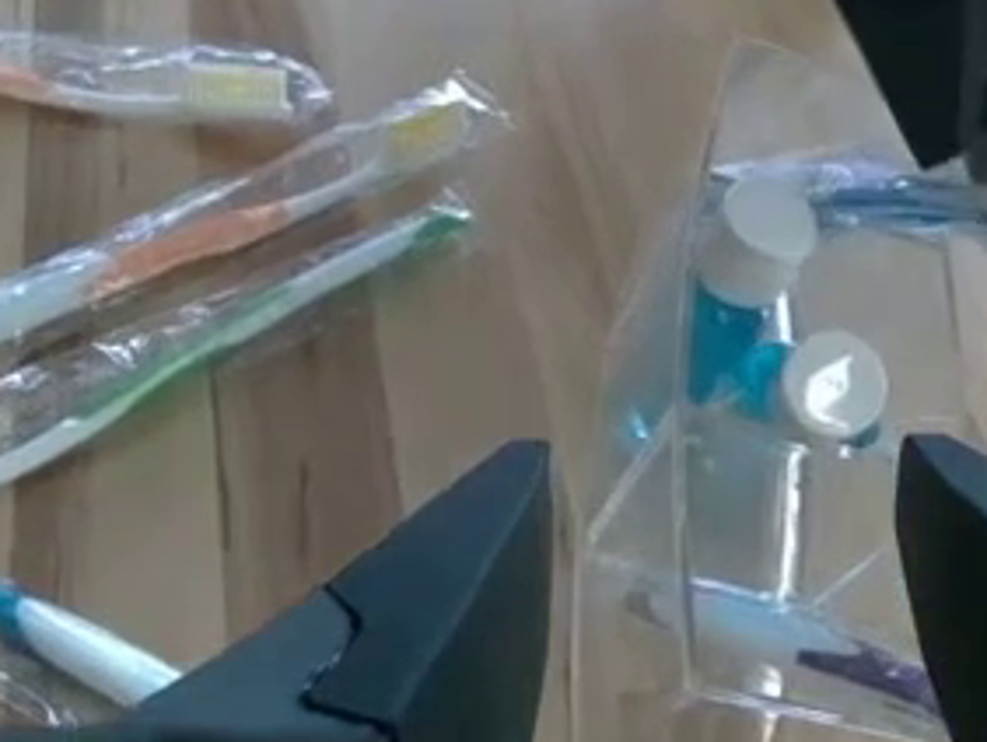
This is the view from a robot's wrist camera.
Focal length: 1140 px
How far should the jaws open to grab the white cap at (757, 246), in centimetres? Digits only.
2.0
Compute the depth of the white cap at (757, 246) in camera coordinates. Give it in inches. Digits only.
8.9
